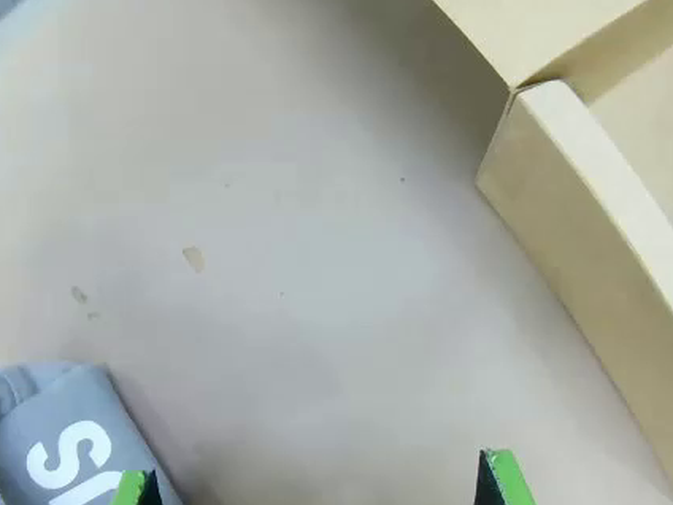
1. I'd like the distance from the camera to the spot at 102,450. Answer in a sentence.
The spot at 102,450 sits 0.206 m from the camera.
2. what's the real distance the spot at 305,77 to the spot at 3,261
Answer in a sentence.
The distance of the spot at 305,77 from the spot at 3,261 is about 0.179 m.
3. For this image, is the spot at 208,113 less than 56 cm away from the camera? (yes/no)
yes
